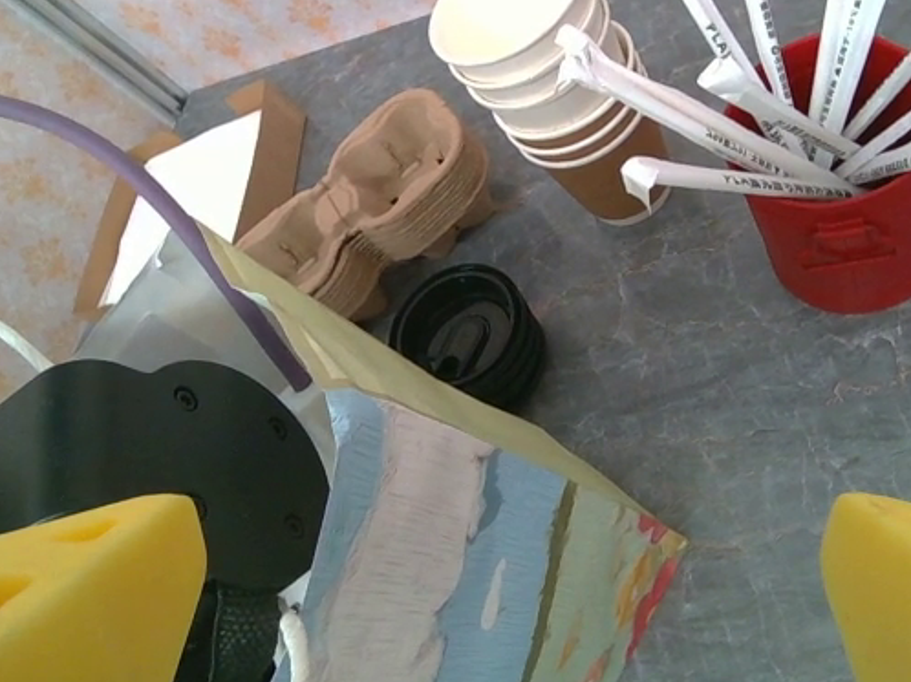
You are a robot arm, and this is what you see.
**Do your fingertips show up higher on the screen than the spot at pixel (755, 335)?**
No.

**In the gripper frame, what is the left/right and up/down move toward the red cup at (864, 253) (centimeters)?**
Go 16.1 centimeters right and 6.7 centimeters down.

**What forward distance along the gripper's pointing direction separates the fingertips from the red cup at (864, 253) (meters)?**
0.222 meters forward.

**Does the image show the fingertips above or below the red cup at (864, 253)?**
In the image, the fingertips are below the red cup at (864, 253).

